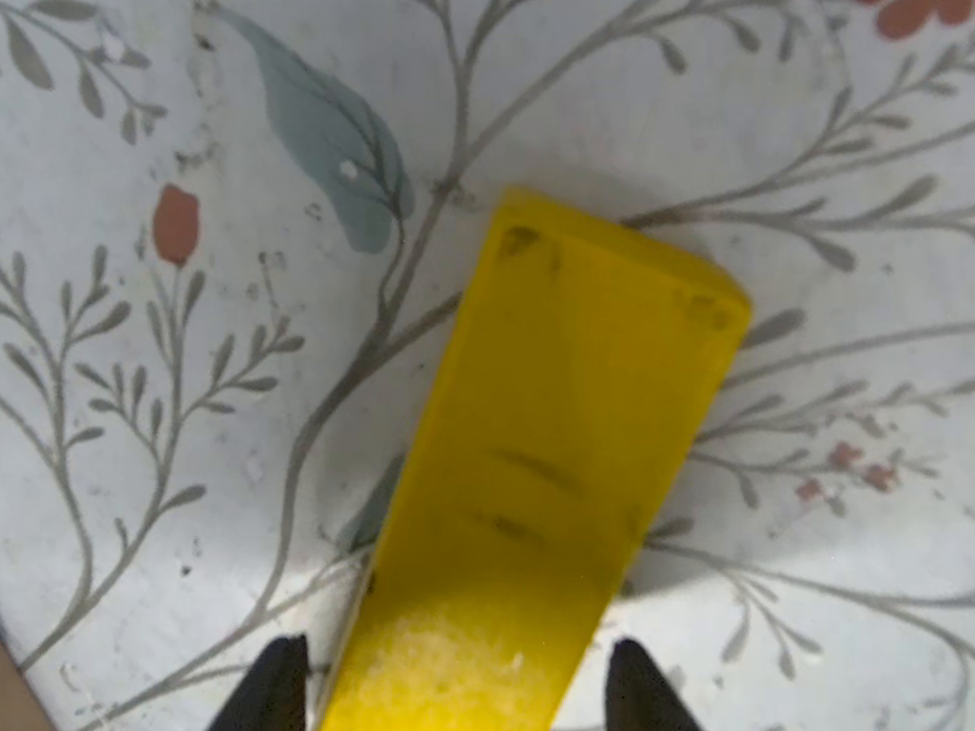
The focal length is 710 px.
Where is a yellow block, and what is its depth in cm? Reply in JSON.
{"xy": [533, 491], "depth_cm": 8.6}
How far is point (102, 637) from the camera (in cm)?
11.6
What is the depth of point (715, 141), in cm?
8.4
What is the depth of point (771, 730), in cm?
11.0
